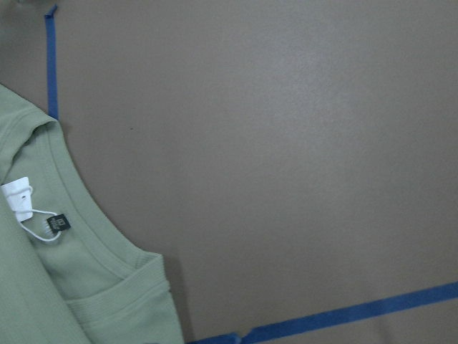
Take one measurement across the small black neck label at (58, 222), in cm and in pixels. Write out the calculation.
Actual span: about 1.5 cm
Endpoints: (49, 226), (67, 219)
Span in the image = sqrt((67 - 49)^2 + (226 - 219)^2) = 19 px
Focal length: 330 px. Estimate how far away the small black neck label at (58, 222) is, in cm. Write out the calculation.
Distance from the camera = focal length * actual span / span in the image = 330 * 1.5 / 19 = 26.1 cm
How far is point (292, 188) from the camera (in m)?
0.261
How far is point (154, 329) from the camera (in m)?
0.239
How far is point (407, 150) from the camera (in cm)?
25.9
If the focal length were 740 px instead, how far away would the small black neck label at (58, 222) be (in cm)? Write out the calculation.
Distance from the camera = focal length * actual span / span in the image = 740 * 1.5 / 19 = 58.4 cm
